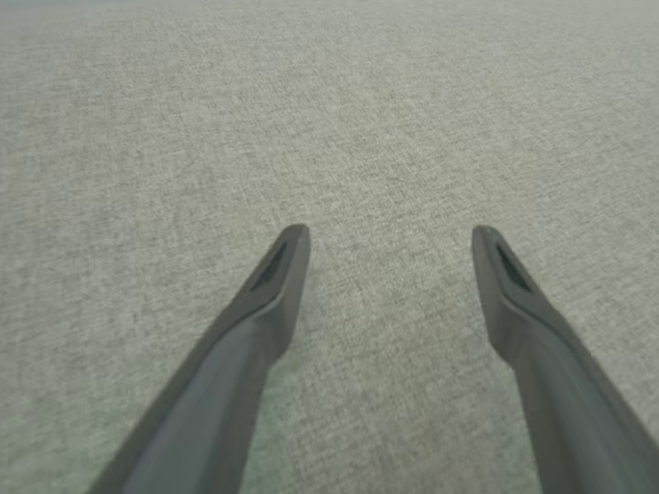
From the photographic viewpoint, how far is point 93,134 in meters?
0.147

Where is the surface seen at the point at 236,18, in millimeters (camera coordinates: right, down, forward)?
(-52, -128, 223)

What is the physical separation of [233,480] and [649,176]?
17.7 centimetres

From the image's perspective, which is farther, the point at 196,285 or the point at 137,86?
the point at 137,86

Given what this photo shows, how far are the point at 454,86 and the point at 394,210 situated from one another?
0.296ft

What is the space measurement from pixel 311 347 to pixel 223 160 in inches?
2.90

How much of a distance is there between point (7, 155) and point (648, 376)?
0.205m

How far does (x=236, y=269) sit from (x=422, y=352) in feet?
0.177

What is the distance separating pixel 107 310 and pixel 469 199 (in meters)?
0.110

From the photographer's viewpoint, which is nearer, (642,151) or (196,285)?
(196,285)

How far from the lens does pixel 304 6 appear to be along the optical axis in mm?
240

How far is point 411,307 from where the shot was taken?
10.9 cm

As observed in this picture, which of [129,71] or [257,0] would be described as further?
[257,0]

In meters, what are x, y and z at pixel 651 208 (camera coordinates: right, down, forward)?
(0.121, -0.014, 0.135)

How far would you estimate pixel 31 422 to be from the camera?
91 millimetres

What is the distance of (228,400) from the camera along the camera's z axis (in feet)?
0.232

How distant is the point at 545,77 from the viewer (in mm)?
192

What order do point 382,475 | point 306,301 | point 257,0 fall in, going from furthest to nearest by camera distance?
point 257,0
point 306,301
point 382,475

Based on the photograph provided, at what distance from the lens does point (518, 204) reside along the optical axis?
0.436 feet

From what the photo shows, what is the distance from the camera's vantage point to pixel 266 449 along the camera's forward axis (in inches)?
3.51

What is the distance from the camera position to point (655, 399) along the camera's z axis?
0.096m

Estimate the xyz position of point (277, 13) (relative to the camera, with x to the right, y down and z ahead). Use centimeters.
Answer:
(-3.0, -13.7, 23.0)

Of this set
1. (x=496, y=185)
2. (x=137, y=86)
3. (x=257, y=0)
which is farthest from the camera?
(x=257, y=0)
